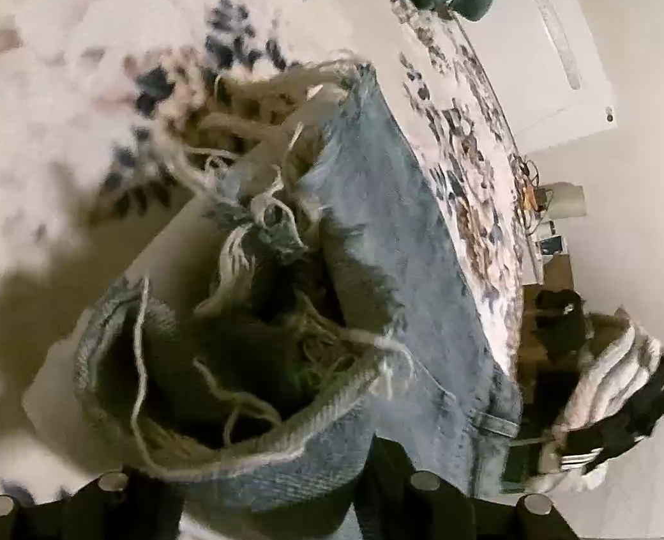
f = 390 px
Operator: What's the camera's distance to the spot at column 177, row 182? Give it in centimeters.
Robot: 19.4 cm or so.
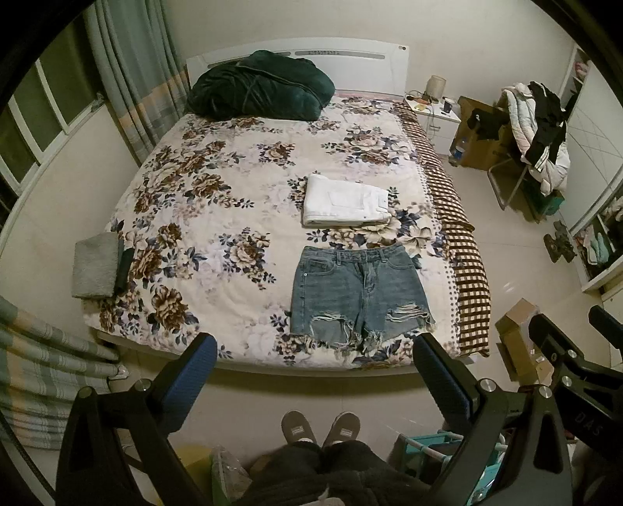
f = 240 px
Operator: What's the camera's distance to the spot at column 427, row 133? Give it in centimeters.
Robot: 175.2 cm or so.
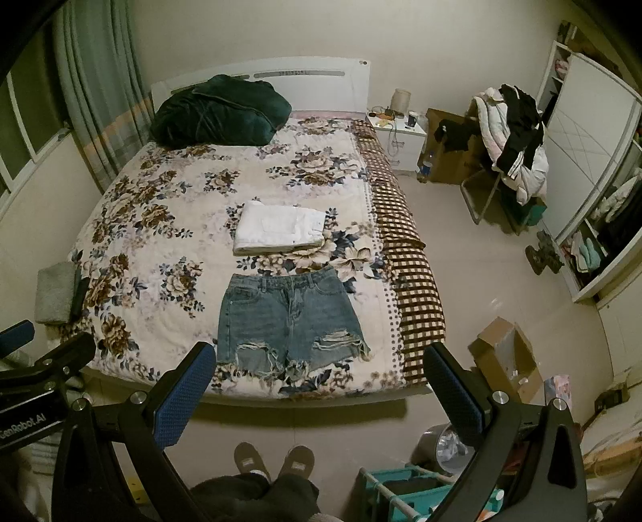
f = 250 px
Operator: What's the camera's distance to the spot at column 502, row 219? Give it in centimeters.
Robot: 196.2 cm or so.
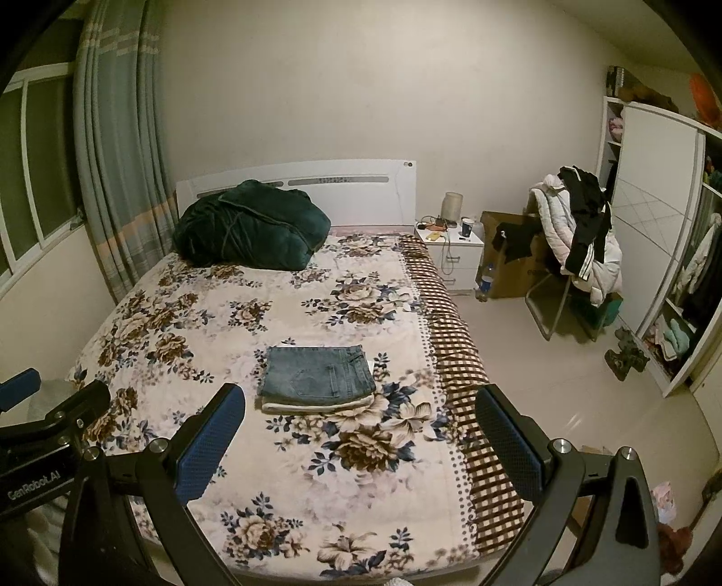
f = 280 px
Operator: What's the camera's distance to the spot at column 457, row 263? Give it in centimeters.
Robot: 203.4 cm or so.
